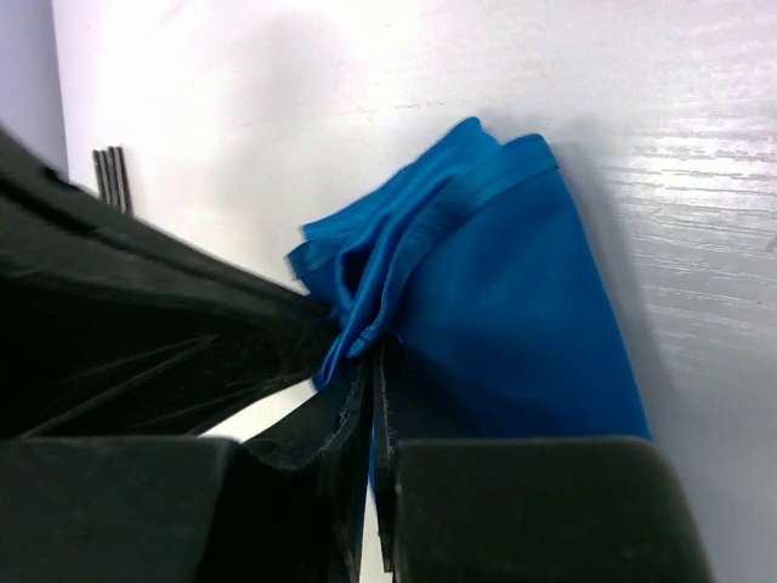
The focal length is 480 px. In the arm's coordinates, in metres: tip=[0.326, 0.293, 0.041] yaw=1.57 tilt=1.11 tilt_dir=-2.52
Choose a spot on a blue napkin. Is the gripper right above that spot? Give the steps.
Blue napkin: pixel (465, 260)
Spot straight below the gripper: (374, 356)
Gap right in the picture ≈ 0.042 m
Gap up in the picture ≈ 0.029 m
Picture right, in the arm's axes = (cos(yaw), sin(yaw)) = (cos(1.57), sin(1.57)) = (0.001, 1.000)
Picture up, in the arm's axes = (-sin(yaw), cos(yaw)) = (-1.000, 0.001)
Move = gap right × picture right + gap up × picture up = 0.042 × (0.001, 1.000) + 0.029 × (-1.000, 0.001) = (-0.029, 0.042) m
Goal = tip + move = (0.326, 0.293) + (-0.029, 0.042) = (0.297, 0.335) m
Length of the move = √((-0.029)² + 0.042²) = 0.051 m
Lined up (within 0.02 m)? 0.051 ≥ 0.02, so no
